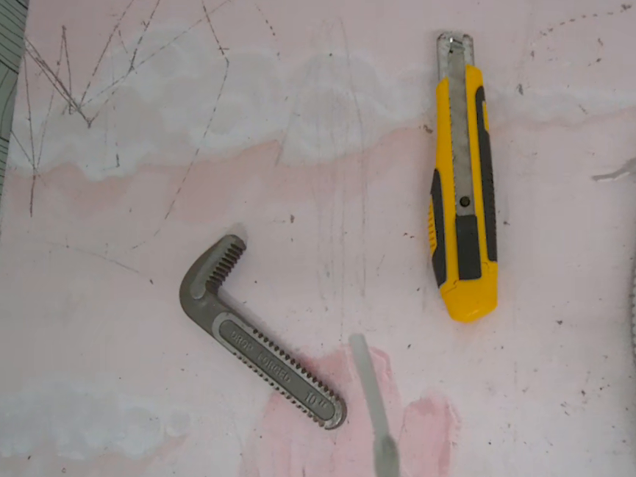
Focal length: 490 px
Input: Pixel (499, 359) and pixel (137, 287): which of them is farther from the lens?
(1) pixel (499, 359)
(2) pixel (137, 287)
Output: (2)
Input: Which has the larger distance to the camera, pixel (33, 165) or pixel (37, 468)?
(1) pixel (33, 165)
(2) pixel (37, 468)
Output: (1)
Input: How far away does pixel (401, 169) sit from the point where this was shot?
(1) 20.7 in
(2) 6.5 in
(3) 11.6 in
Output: (3)
